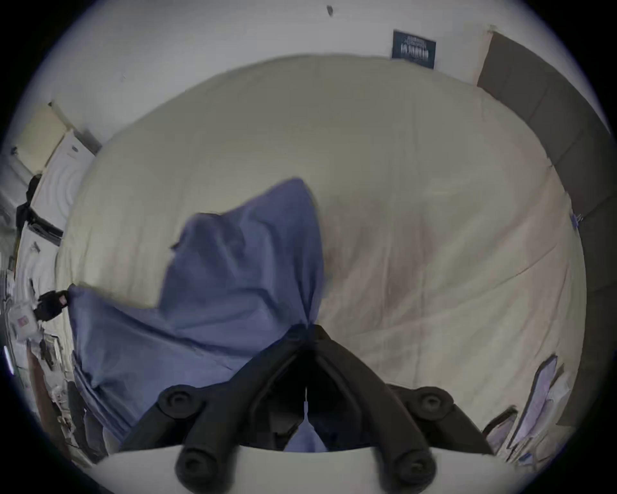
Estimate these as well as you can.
What depth would a depth sensor at the camera report for the spot at (364, 281) (inches)?
5.5
What depth would a depth sensor at the camera report for the spot at (316, 237) (inches)?
6.1
What depth would a depth sensor at the camera report for the spot at (418, 259) (inches)?
5.4
What depth would a depth sensor at the camera report for the spot at (364, 228) (inches)?
6.0
What depth would a depth sensor at the camera report for the spot at (369, 214) (inches)?
6.1
What depth would a depth sensor at the camera report for the spot at (212, 108) (inches)?
11.4
Judging from the image, how far is the spot at (369, 214) from the spot at (364, 228) (inches)?
0.6
Report the depth value at the spot at (442, 247). In inches, please.
5.3
